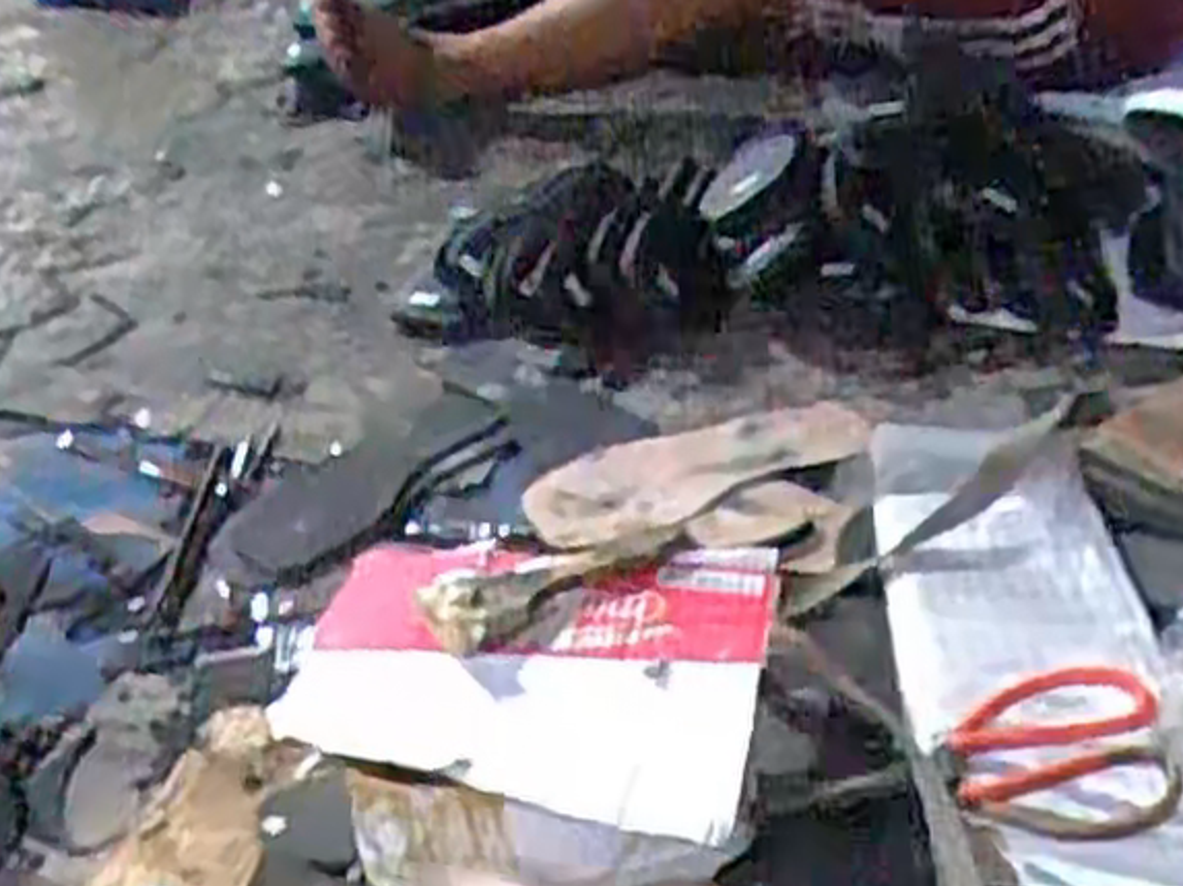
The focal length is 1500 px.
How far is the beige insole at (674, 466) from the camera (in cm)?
102.2
